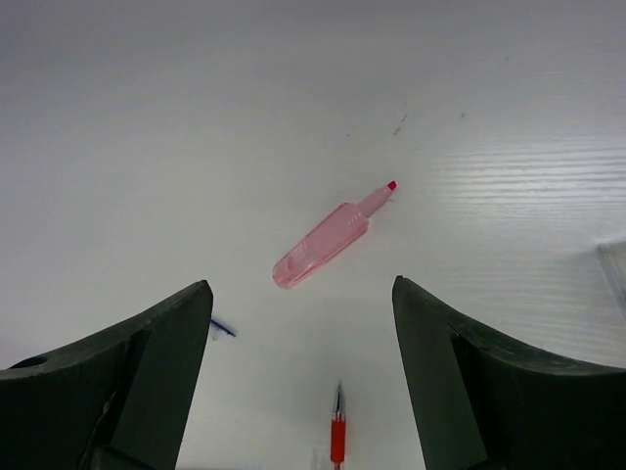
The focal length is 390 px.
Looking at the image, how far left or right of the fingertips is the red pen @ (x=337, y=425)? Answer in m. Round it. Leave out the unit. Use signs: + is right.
0.02

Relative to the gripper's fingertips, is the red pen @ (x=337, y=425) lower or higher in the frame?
lower

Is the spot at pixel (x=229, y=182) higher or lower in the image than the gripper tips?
higher

